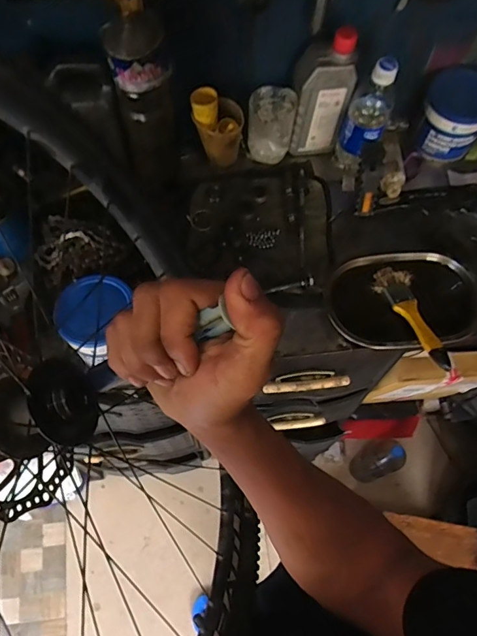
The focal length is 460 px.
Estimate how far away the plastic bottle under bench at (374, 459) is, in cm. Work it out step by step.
Opposite edges: (349, 471), (404, 448)
True size ≈ 16.6 cm
Apparent size = √((404 − 349)² + (471 − 448)²) = 60 px
Depth = focal length × true size / apparent size = 460 × 16.6 / 60 = 127.3 cm
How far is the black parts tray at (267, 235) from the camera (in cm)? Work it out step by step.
Opposite edges: (186, 220), (330, 220)
True size ≈ 22.3 cm
Apparent size = 330 − 186 = 144 px
Depth = focal length × true size / apparent size = 460 × 22.3 / 144 = 71.2 cm
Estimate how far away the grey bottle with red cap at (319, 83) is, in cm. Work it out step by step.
Opposite edges: (336, 30), (330, 151)
True size ≈ 18.3 cm
Apparent size = √((336 − 330)² + (151 − 30)²) = 121 px
Depth = focal length × true size / apparent size = 460 × 18.3 / 121 = 69.6 cm
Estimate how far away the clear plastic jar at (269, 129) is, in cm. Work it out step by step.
Opposite edges: (275, 86), (265, 164)
True size ≈ 12.6 cm
Apparent size = √((275 − 265)² + (164 − 86)²) = 79 px
Depth = focal length × true size / apparent size = 460 × 12.6 / 79 = 73.4 cm
